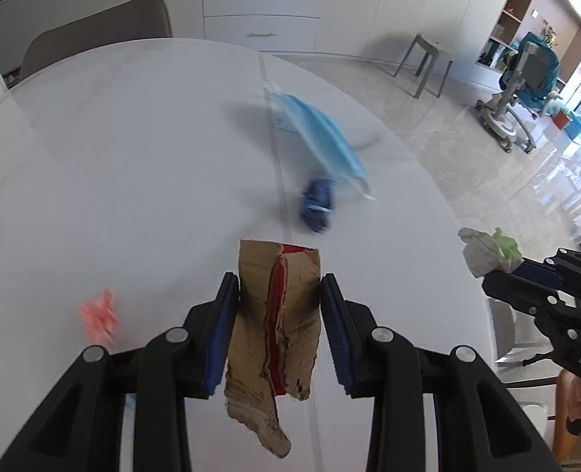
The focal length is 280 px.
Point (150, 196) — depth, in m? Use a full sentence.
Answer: In camera coordinates, point (150, 196) has a depth of 0.301 m.
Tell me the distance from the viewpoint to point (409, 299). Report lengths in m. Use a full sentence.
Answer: Seen from the camera, point (409, 299) lies at a depth of 0.287 m.
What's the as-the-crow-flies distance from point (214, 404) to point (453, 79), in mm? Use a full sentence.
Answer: In the real scene, point (214, 404) and point (453, 79) are separated by 2929 mm, point to point.
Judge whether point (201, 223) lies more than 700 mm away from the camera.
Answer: no
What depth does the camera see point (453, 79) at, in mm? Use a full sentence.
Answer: Point (453, 79) has a depth from the camera of 2040 mm.
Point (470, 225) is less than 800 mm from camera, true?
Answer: no
